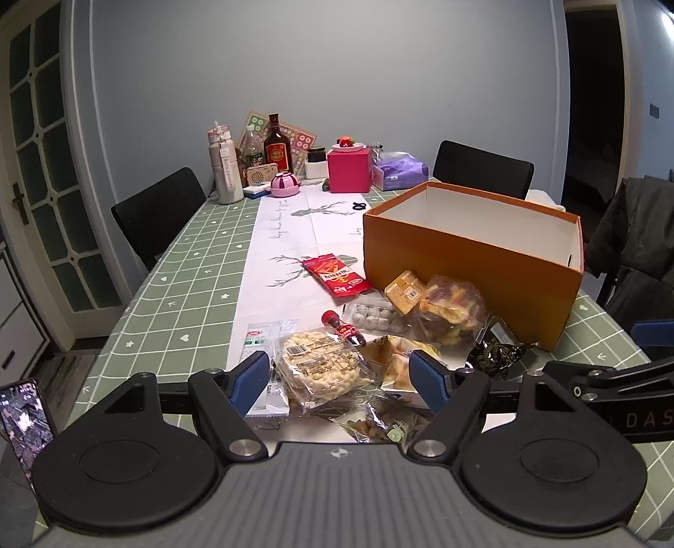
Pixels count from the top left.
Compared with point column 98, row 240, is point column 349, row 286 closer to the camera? yes
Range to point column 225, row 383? about 99 mm
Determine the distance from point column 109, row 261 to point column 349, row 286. about 1345 mm
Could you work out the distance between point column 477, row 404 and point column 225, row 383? about 81 mm
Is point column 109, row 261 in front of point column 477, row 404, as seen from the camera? no
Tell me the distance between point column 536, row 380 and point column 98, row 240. about 1626 mm
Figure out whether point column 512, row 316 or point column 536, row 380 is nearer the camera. point column 536, row 380
